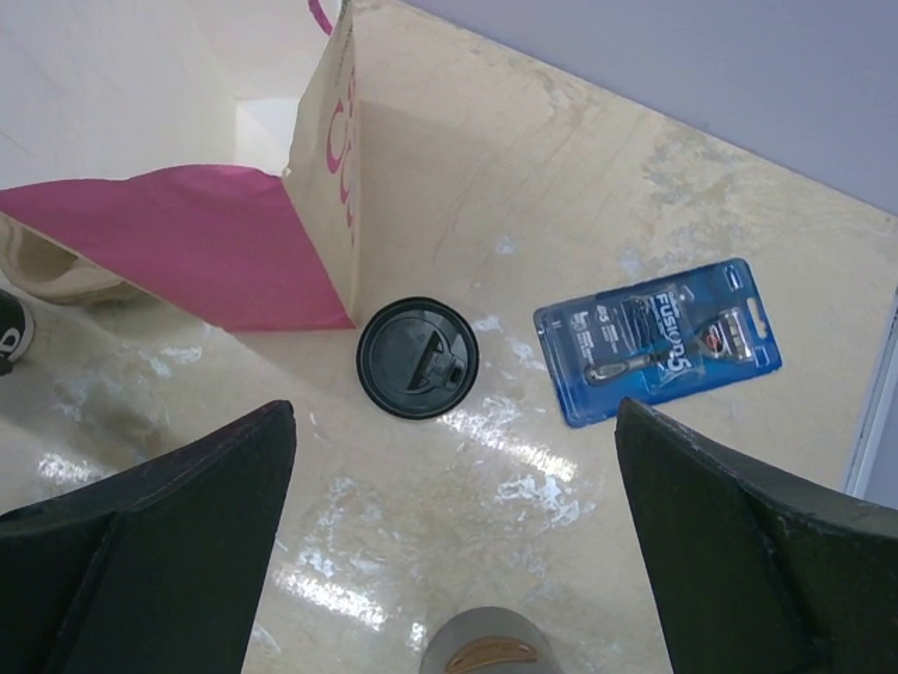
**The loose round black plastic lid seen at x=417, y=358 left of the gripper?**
yes

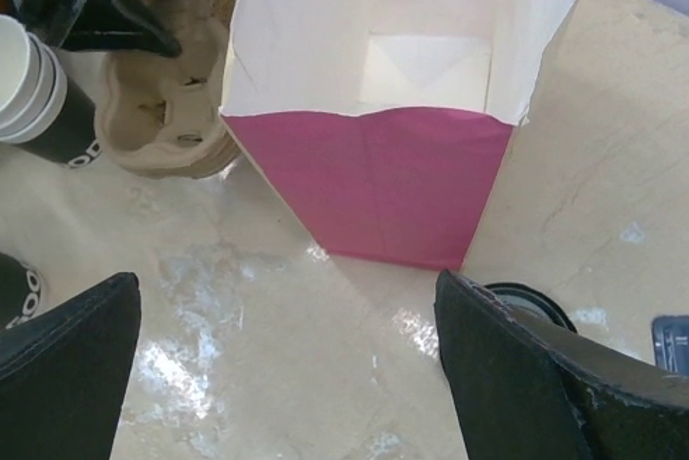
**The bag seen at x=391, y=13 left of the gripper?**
no

